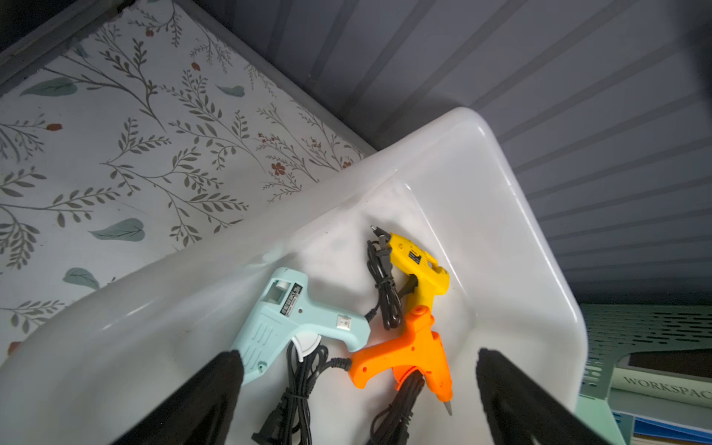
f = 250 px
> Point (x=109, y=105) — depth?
21.4 cm
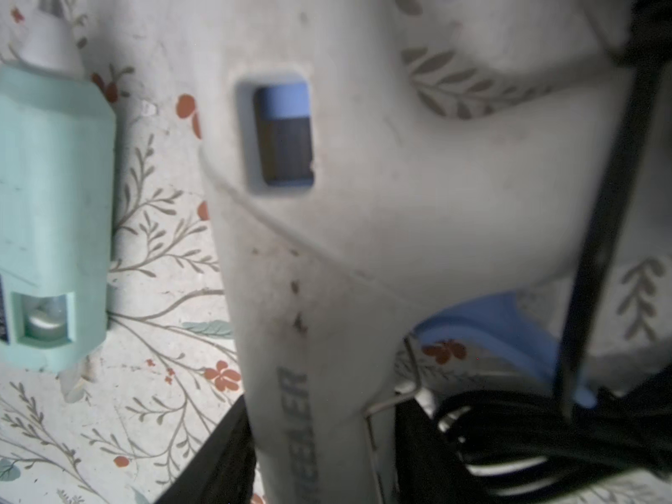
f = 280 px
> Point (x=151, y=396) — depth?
13.0 cm
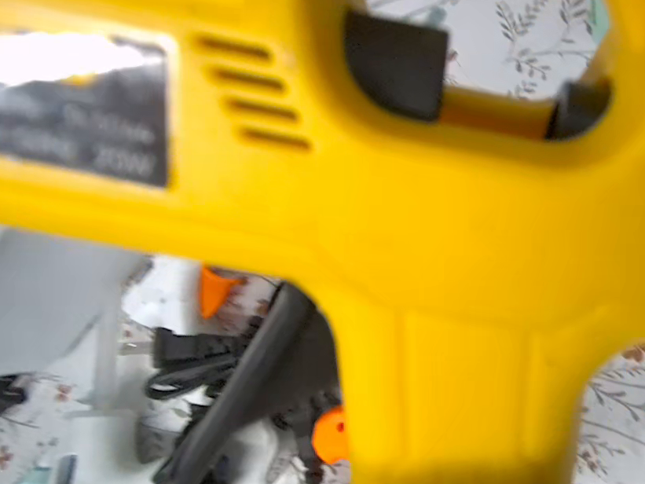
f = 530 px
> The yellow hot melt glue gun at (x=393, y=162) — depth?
5.3 cm
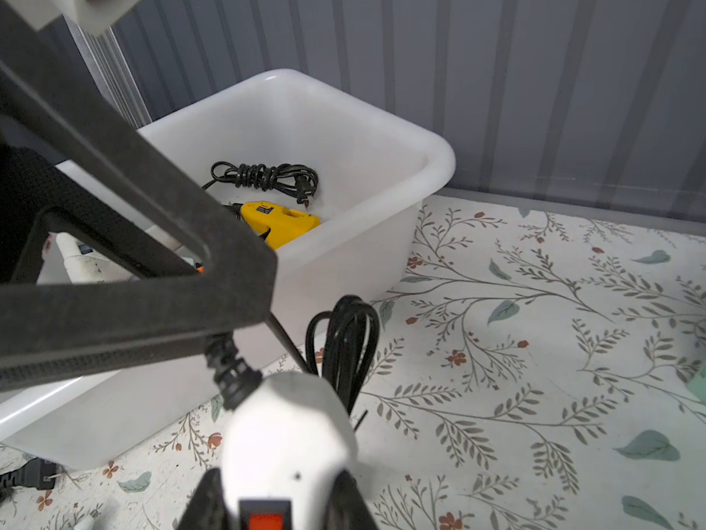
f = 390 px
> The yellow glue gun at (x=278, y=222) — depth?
43.7 cm
